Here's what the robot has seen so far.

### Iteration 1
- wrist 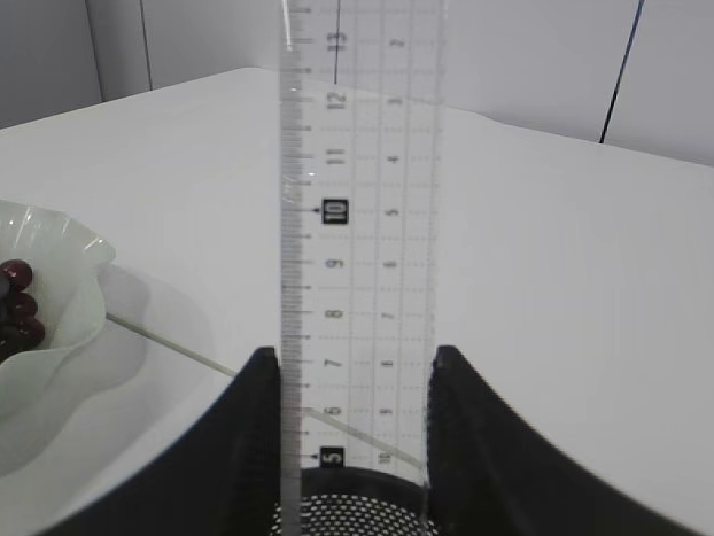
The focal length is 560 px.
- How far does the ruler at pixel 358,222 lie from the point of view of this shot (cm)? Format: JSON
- {"answer_cm": 11}
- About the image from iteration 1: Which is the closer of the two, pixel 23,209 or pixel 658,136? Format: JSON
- {"answer": "pixel 23,209"}
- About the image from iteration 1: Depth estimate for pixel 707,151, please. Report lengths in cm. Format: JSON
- {"answer_cm": 66}

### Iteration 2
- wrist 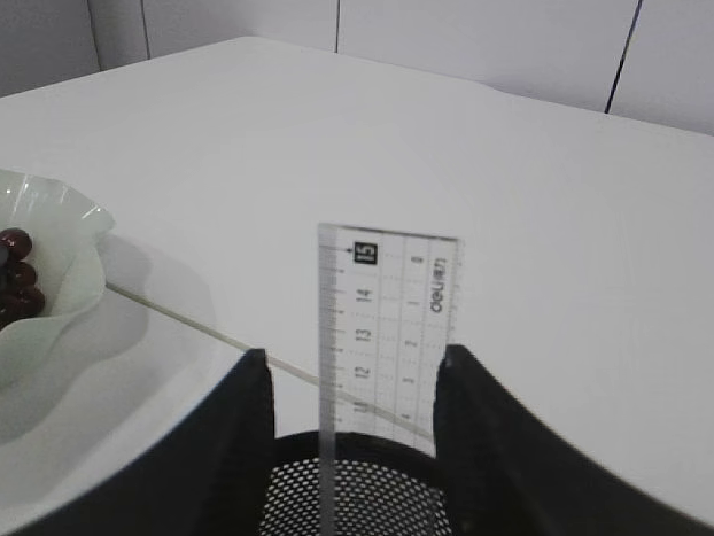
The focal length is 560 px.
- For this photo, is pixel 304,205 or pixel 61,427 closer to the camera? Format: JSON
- {"answer": "pixel 61,427"}
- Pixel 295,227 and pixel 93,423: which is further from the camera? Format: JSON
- {"answer": "pixel 295,227"}
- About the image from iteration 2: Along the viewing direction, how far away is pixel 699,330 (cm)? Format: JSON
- {"answer_cm": 35}
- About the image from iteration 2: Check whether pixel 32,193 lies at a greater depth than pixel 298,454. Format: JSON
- {"answer": true}
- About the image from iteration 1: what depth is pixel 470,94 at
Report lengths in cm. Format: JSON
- {"answer_cm": 77}
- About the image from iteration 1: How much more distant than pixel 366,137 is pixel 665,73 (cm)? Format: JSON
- {"answer_cm": 54}
